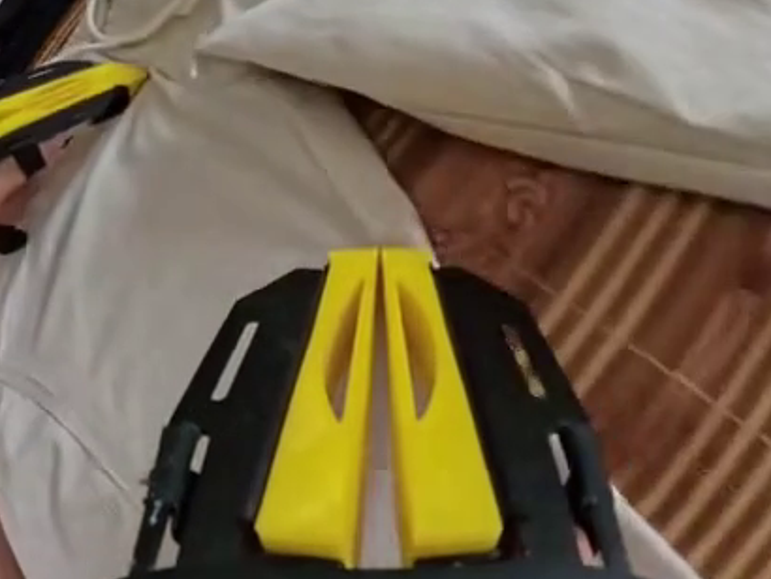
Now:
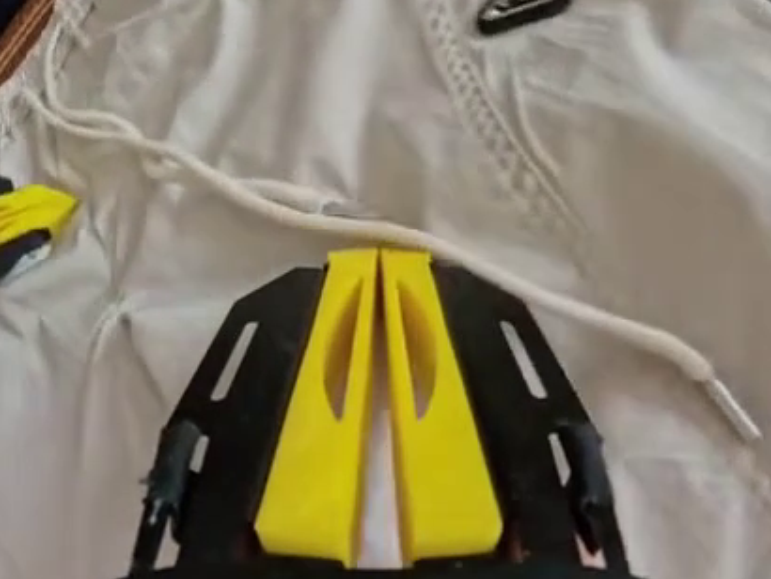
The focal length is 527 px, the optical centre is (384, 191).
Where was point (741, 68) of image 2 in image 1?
out of view
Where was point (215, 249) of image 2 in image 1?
out of view
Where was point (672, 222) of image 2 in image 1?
out of view
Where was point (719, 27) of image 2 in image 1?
out of view
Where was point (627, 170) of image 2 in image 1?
out of view
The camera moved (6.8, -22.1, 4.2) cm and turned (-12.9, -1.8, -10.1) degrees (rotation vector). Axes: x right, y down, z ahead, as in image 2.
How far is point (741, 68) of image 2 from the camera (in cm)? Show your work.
In image 1: out of view, so can't triangulate
Depth ≈ 15.0 cm
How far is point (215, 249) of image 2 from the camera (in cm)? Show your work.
In image 1: out of view, so can't triangulate
Depth ≈ 21.0 cm
